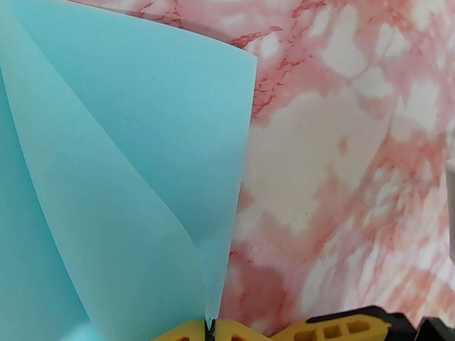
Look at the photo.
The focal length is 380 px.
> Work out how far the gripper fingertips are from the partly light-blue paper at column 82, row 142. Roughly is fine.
Approximately 5 cm.
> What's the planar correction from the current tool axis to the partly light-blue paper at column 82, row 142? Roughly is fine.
Left 3 cm / up 4 cm.
